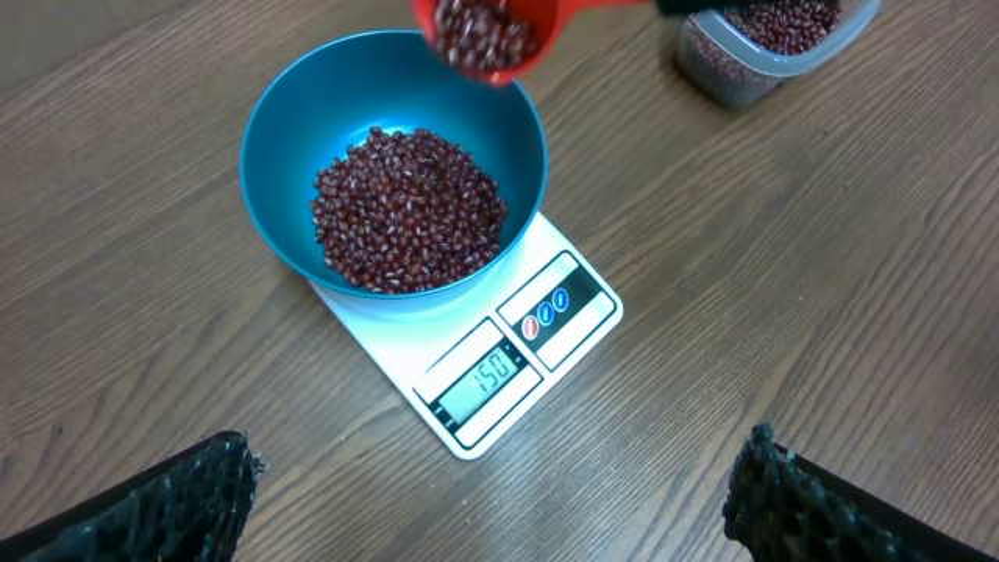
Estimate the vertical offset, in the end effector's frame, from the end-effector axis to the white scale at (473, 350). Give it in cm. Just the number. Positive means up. -11.2
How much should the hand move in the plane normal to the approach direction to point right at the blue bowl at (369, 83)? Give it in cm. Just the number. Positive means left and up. (8.5, 4.4)
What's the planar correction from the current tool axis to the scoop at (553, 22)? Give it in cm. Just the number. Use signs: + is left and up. (-2.0, 7.7)
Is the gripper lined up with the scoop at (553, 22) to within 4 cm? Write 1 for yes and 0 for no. 0
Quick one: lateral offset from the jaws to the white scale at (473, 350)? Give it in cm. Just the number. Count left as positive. 1.8
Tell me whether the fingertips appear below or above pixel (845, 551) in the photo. above
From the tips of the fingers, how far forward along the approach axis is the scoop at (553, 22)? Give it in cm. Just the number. 14.7
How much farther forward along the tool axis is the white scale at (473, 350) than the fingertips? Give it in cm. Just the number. 20.5
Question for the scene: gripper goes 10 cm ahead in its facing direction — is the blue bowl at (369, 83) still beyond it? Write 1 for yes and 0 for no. 1
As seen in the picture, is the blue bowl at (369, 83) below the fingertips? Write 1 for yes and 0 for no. 0
